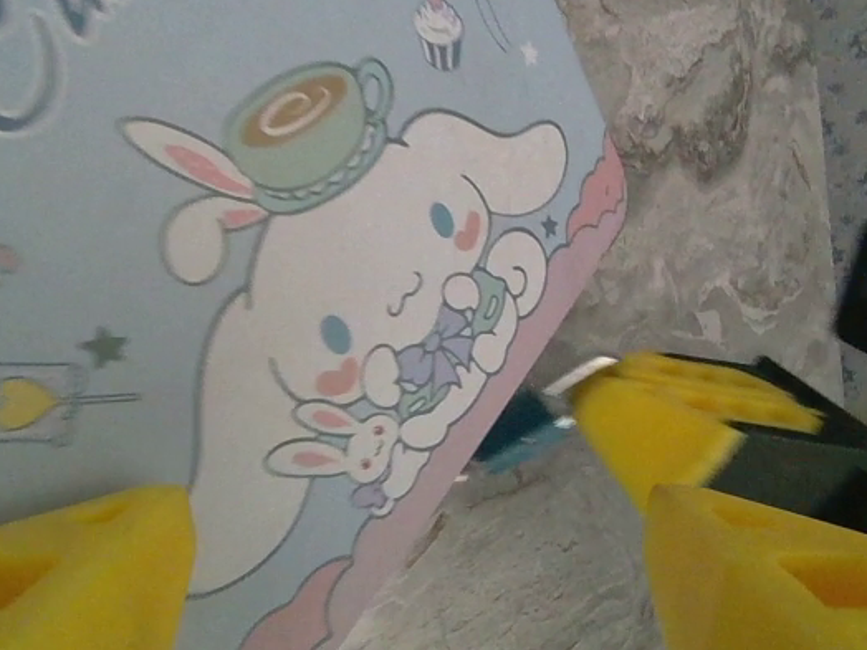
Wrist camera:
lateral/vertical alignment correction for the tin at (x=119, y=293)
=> That's 0.043 m to the left and 0.029 m up.
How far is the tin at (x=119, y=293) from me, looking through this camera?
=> Approximately 0.093 m.
